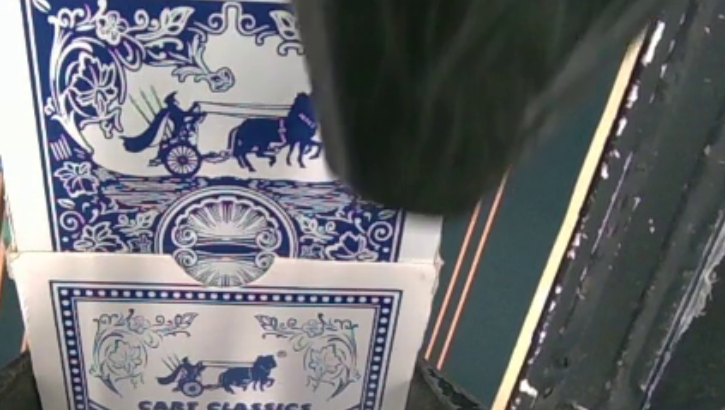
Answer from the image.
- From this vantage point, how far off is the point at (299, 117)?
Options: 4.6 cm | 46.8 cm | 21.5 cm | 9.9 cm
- 9.9 cm
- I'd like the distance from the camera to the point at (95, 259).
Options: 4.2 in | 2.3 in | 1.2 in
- 4.2 in
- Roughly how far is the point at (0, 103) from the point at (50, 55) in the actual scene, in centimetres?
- 1.0 cm.
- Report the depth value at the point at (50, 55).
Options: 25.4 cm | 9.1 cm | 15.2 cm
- 9.1 cm
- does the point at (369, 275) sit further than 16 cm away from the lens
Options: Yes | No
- No
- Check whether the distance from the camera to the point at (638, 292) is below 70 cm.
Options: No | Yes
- Yes
